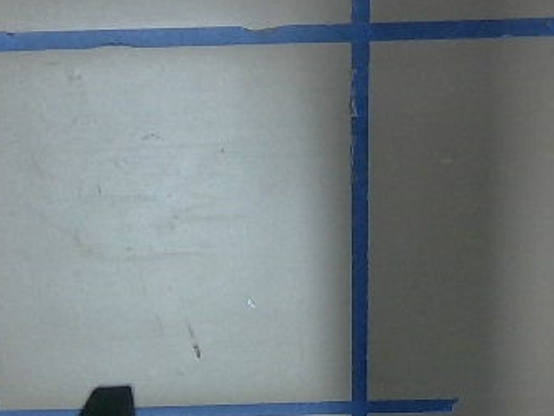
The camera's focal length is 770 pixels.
The point at x=193, y=127 from the point at x=521, y=143, distance? (Unit: centimeters) Reply in plain English.
About 18.5 centimetres, straight-line.

What's the camera depth reading for the point at x=446, y=184? (Unit: centimeters) Reply in plain English.
It's roughly 43.9 centimetres from the lens.

Does the gap between the lens and the point at x=521, y=143 exceed 55 centimetres?
no

How far does the camera sit from the point at x=355, y=275? (Unit: centimeters) Reply in plain English.
Its depth is about 46.0 centimetres.

So how far away from us is the point at x=55, y=328 in this picture? (Unit: centimeters) Reply in plain English.
The camera is 47.7 centimetres from the point at x=55, y=328.

